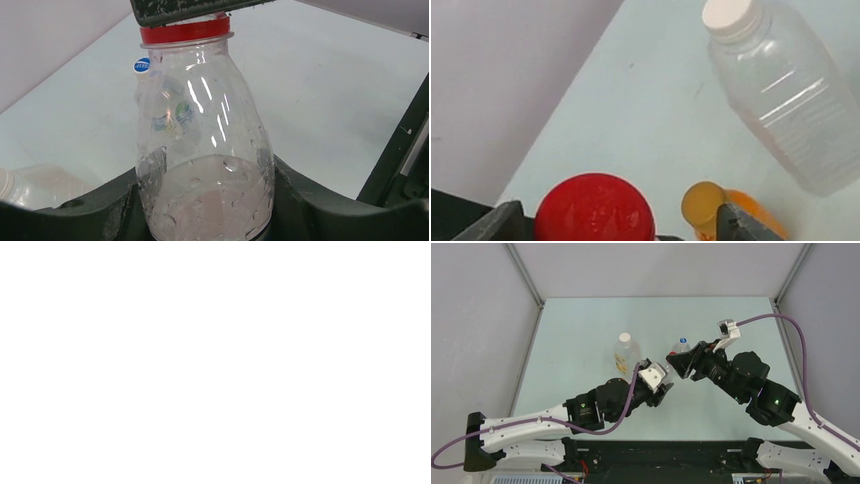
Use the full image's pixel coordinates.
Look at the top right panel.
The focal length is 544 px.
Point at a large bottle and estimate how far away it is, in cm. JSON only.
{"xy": [797, 103], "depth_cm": 40.2}
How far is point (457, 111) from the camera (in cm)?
79.5
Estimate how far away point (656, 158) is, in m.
0.659
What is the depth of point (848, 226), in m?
0.482
